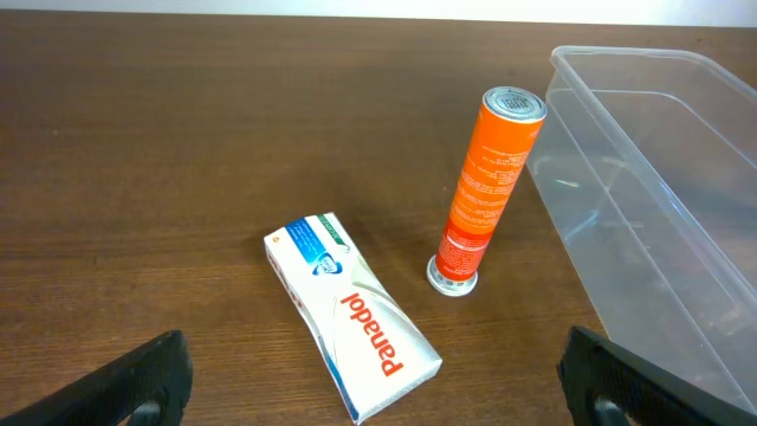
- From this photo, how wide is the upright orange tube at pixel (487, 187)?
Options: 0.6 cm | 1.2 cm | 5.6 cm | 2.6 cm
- 2.6 cm
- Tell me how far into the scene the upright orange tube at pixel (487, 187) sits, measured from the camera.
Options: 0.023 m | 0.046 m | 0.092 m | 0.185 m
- 0.185 m
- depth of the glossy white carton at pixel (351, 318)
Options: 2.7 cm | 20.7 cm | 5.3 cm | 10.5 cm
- 20.7 cm
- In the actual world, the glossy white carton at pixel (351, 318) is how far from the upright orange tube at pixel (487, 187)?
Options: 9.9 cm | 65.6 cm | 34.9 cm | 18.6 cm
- 9.9 cm
